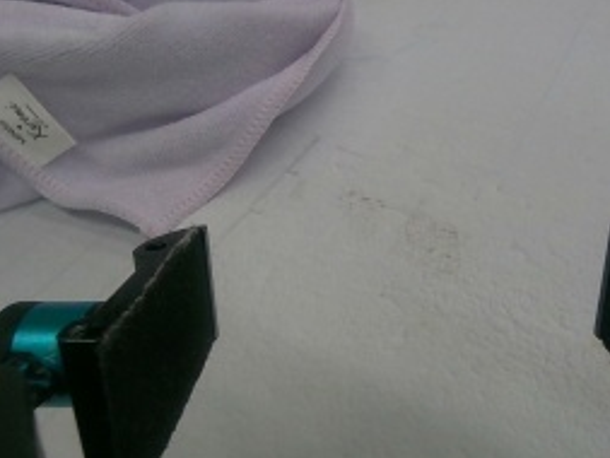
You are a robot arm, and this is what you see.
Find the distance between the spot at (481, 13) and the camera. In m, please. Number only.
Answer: 0.283
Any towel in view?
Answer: Yep.
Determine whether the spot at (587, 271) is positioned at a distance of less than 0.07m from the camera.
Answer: Nope.
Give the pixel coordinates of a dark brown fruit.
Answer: Not found.
